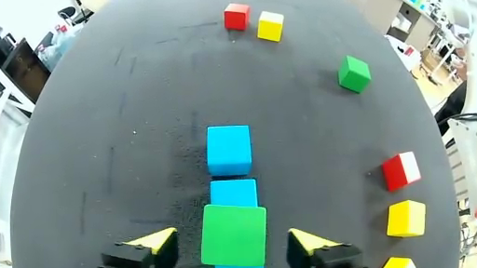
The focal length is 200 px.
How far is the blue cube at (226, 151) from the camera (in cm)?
13.6
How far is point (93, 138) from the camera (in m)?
0.174
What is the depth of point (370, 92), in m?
0.199
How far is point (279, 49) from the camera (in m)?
0.221
